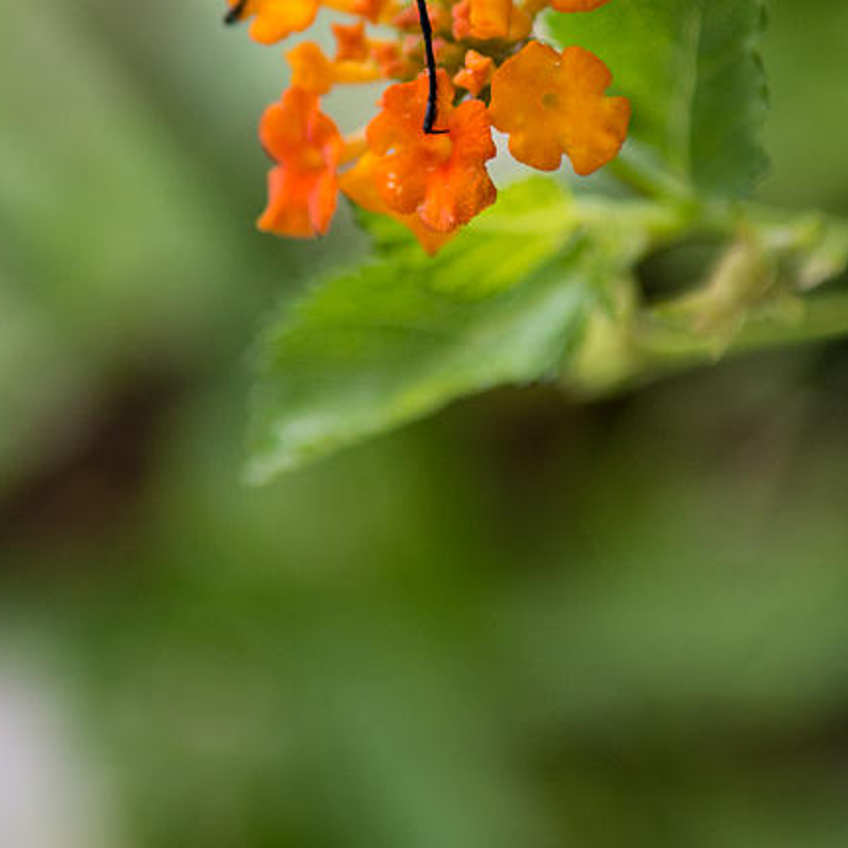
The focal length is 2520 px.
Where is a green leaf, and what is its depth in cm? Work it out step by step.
Position in the image: (421, 332)
Opposite edges: (252, 426), (578, 246)
Size in pixels = sqrt((578 - 252)**2 + (426 - 246)**2) = 372 px
True size ~ 2.6 cm
Distance from the camera = focal length * true size / size in pixels = 2520 * 2.6 / 372 = 17.6 cm
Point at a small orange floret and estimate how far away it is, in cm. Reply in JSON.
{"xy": [432, 156], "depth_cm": 16.3}
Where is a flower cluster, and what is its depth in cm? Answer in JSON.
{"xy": [464, 46], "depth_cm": 17.6}
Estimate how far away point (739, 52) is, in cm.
16.8
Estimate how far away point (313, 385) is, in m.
0.174
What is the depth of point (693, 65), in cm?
17.0
